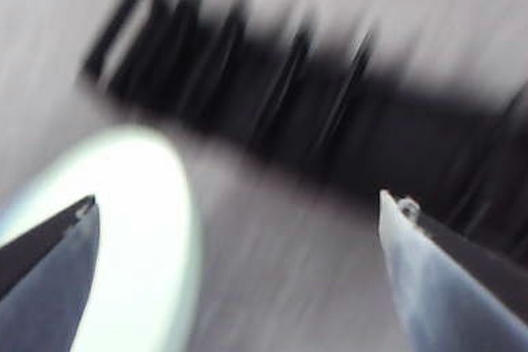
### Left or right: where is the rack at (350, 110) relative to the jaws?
Right.

